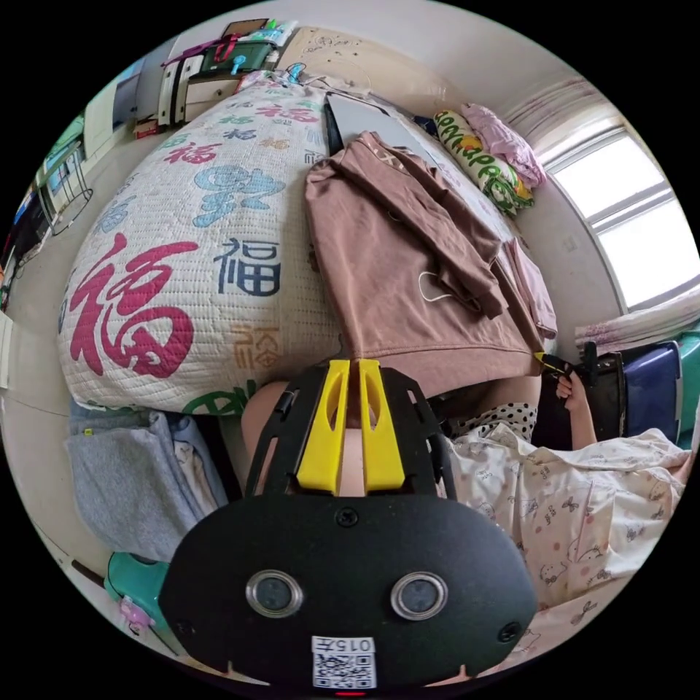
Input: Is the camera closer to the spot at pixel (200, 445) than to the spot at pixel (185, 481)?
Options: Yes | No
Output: No
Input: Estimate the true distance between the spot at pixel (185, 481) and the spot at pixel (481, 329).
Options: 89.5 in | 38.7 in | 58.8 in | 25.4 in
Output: 25.4 in
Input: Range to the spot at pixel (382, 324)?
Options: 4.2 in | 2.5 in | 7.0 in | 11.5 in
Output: 11.5 in
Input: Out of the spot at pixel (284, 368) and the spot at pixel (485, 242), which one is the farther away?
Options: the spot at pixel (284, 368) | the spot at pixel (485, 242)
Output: the spot at pixel (485, 242)
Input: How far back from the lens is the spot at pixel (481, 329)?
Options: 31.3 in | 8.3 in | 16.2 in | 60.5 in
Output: 16.2 in
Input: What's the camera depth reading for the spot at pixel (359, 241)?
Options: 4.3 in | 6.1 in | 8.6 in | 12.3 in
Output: 12.3 in
